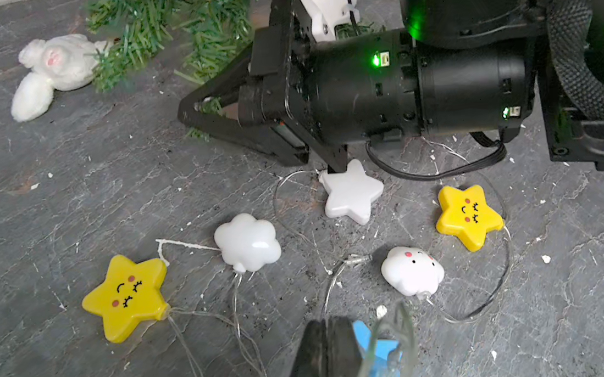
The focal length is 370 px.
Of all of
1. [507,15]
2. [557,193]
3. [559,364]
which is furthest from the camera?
[557,193]

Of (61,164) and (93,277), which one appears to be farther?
(61,164)

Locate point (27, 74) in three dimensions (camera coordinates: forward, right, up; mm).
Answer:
(412, -297, 119)

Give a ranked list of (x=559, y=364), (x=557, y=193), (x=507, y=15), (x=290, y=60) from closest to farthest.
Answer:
(x=507, y=15), (x=290, y=60), (x=559, y=364), (x=557, y=193)

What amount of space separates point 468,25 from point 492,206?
0.861ft

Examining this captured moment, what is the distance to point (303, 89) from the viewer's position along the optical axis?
0.18 m

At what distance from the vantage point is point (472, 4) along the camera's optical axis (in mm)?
125

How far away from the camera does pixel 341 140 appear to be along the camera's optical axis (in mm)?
196

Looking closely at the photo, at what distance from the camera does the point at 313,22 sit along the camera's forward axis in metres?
0.20

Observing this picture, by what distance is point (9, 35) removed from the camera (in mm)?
437

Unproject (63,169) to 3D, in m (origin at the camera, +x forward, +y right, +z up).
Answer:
(0.362, -0.220, 0.020)

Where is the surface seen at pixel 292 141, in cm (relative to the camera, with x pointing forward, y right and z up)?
(19.2, -0.5, 2.4)

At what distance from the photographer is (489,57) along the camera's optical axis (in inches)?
5.82

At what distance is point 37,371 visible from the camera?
29.2cm

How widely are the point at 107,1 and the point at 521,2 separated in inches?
10.44

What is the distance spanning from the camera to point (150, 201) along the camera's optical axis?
35.0cm

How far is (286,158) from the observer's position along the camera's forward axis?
0.21 metres

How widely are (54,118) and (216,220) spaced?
203 mm

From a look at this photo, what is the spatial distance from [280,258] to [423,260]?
0.397ft

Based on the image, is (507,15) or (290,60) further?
(290,60)

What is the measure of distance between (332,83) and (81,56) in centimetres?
31.5

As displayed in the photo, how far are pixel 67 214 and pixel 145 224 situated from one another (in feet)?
0.22

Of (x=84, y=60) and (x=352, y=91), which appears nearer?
(x=352, y=91)
